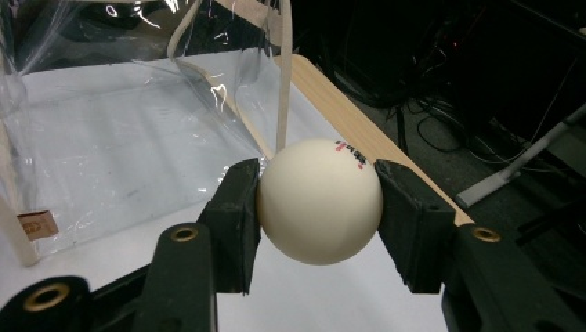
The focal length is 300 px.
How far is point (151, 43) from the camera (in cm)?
39.2
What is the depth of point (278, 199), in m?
0.086
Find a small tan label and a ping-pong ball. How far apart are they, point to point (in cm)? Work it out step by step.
Small tan label: pixel (38, 222), depth ≈ 21.8 cm
Ping-pong ball: pixel (319, 190), depth ≈ 8.3 cm
Offset in the image plane ≈ 19.7 cm
Depth offset = 21.8 - 8.3 = 13.5 cm
Total distance = √(offset in the image plane² + depth offset²) = √(19.7² + 13.5²) = 23.9 cm
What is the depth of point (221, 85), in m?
0.439
